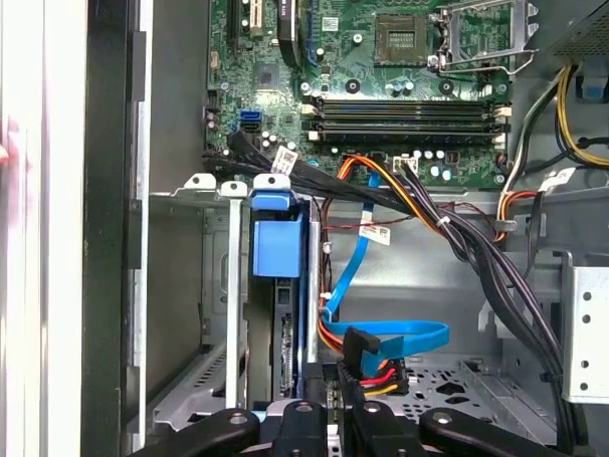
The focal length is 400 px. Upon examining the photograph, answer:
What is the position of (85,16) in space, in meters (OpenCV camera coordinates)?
(-0.097, -0.094, 0.176)

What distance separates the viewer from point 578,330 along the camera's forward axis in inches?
6.86

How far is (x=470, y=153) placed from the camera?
318 millimetres

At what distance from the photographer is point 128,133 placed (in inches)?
6.97

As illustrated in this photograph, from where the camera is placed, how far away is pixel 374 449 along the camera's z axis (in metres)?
0.087

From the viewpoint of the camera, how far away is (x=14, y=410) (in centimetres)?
36.4

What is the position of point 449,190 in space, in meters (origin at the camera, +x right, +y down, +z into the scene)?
(0.118, -0.031, 0.322)

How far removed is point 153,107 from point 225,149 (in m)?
0.130

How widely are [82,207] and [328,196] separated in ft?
0.483

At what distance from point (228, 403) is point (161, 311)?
3.11 inches

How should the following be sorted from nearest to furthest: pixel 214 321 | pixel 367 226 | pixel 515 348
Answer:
pixel 367 226 → pixel 515 348 → pixel 214 321

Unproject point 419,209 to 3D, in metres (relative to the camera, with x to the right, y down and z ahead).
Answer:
(0.077, -0.013, 0.266)

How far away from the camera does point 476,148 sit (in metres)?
0.318

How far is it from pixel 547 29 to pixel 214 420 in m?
0.322

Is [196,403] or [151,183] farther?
[196,403]

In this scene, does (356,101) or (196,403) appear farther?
(356,101)

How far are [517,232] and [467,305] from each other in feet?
0.264

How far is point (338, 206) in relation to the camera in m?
0.312

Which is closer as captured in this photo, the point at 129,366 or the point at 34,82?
the point at 129,366

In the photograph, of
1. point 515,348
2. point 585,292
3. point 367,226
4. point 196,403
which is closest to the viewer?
point 585,292

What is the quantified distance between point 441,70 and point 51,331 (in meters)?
0.408

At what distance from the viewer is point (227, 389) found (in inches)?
7.57

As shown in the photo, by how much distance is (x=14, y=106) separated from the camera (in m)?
0.363
